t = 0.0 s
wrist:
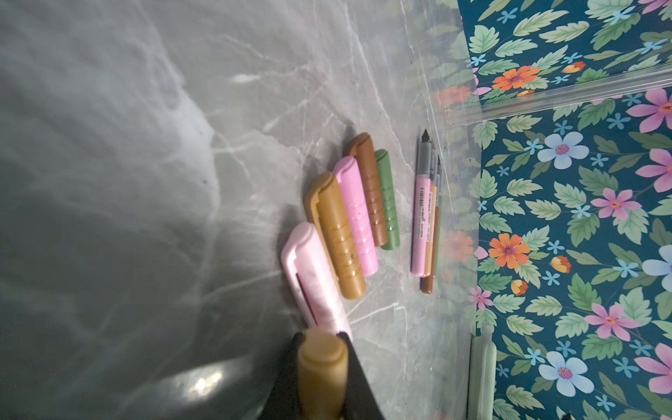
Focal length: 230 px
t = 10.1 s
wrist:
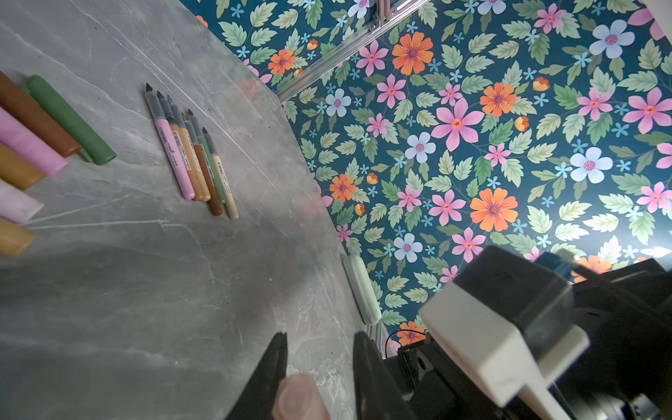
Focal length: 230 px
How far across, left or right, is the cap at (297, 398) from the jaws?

left 6 mm

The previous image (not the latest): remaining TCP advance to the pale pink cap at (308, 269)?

9 mm

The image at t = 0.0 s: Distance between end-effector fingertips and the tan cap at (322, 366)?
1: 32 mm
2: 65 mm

1: 32 mm

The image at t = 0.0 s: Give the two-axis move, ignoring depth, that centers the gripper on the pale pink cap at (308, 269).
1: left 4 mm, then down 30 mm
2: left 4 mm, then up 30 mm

2: left 4 mm, then up 30 mm

